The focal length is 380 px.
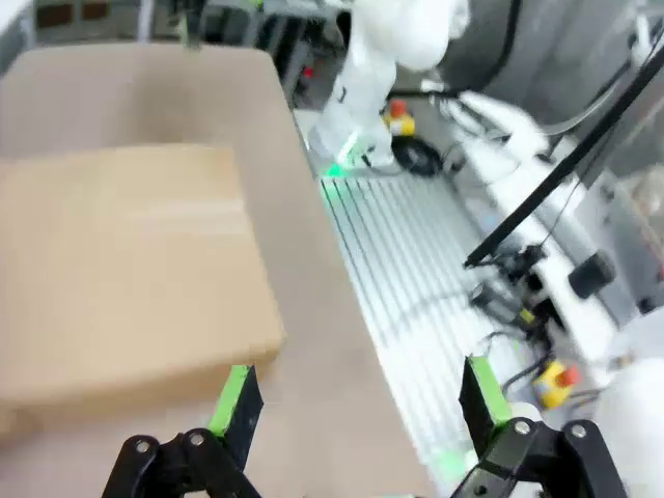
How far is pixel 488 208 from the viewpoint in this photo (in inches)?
35.93

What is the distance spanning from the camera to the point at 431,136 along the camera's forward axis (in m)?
1.027

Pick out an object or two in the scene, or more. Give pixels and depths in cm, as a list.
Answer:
- counter (311,311): 45.2 cm
- box (126,280): 28.6 cm

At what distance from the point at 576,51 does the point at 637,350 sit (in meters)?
2.378

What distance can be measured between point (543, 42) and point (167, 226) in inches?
115.99

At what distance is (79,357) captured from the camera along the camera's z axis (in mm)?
236

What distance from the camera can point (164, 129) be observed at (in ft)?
1.758

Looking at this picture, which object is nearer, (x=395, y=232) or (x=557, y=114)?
(x=395, y=232)

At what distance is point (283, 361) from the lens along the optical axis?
405 mm

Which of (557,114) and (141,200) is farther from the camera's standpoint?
(557,114)

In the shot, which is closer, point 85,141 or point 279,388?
point 279,388

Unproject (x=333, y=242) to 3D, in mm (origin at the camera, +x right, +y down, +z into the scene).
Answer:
(2, -17, 528)

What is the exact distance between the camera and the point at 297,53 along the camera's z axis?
166.6 centimetres

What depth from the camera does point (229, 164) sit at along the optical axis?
402 mm

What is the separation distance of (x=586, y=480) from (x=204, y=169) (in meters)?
0.404

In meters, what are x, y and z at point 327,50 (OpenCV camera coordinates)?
(-0.038, -1.619, 2.693)

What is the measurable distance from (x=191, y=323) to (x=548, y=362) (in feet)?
2.428

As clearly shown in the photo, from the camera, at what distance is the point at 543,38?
2.150 meters
